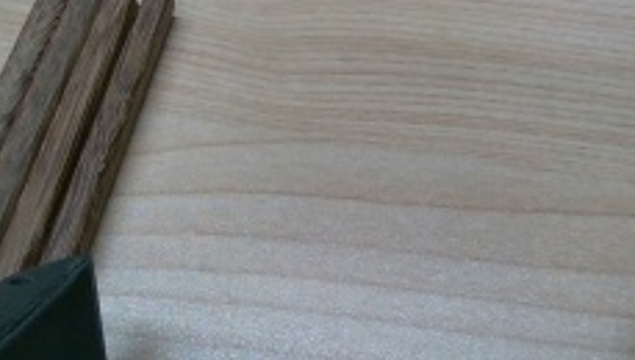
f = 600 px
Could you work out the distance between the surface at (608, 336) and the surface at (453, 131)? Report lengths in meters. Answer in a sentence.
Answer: In the real scene, the surface at (608, 336) and the surface at (453, 131) are separated by 0.048 meters, point to point.
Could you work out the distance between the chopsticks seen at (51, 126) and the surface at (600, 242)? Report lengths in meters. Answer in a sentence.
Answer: In the real scene, the chopsticks seen at (51, 126) and the surface at (600, 242) are separated by 0.104 meters, point to point.
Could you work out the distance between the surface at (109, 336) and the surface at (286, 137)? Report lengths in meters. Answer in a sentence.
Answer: In the real scene, the surface at (109, 336) and the surface at (286, 137) are separated by 0.050 meters, point to point.
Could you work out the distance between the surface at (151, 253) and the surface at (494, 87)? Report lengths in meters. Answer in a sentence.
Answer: In the real scene, the surface at (151, 253) and the surface at (494, 87) are separated by 0.076 meters, point to point.
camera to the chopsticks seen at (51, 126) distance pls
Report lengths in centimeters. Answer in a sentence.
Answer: The chopsticks seen at (51, 126) lies at roughly 11.6 centimeters from the camera.
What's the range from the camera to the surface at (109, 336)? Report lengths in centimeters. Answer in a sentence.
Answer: Relative to the camera, the surface at (109, 336) sits at a depth of 10.0 centimeters.
